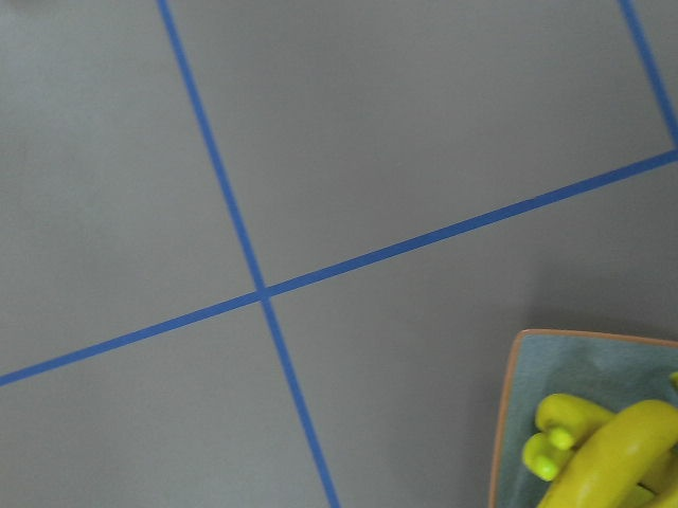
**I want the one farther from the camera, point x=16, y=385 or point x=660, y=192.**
Point x=16, y=385.

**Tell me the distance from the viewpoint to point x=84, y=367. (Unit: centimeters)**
50.8 cm.

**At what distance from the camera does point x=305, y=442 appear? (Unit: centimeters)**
48.1 cm.

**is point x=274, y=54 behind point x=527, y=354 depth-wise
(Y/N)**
Y.

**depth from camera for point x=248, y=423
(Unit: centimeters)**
48.8 cm.

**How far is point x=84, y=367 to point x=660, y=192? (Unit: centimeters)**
57.9 cm.

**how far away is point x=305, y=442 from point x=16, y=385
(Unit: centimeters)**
31.4 cm.

